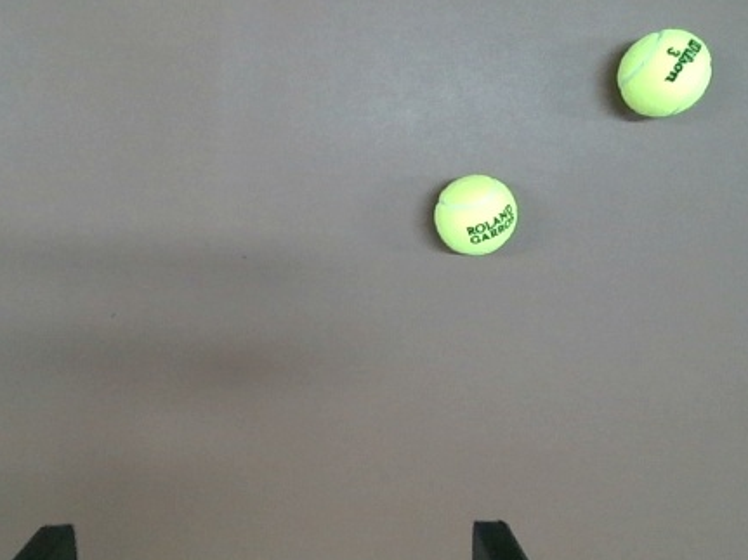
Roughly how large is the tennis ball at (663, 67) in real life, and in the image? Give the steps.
True size: about 6.6 cm
Edges: (663, 30), (663, 115)
Size in pixels = 115 - 30 = 85 px
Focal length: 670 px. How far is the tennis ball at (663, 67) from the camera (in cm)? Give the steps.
Distance = focal length * true size / size in pixels = 670 * 6.6 / 85 = 52.0 cm
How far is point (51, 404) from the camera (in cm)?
65.5
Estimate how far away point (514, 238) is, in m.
0.614
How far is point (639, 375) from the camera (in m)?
0.634
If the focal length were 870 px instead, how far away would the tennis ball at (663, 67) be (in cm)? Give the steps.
Distance = focal length * true size / size in pixels = 870 * 6.6 / 85 = 67.6 cm
